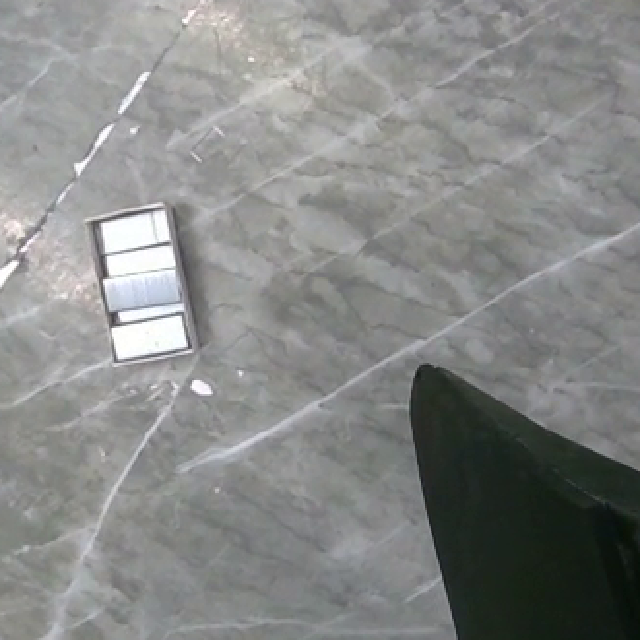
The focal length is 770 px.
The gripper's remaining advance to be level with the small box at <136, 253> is 10 cm.
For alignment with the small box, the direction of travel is left.
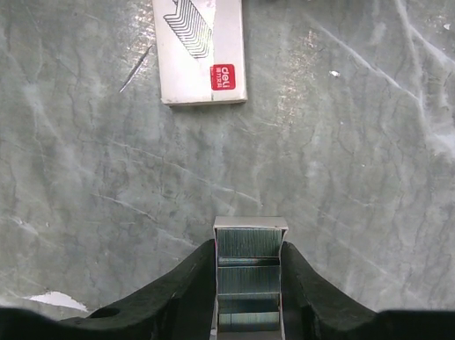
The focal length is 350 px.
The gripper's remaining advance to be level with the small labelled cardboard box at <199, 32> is 4 cm.
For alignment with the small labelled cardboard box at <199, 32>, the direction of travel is left.
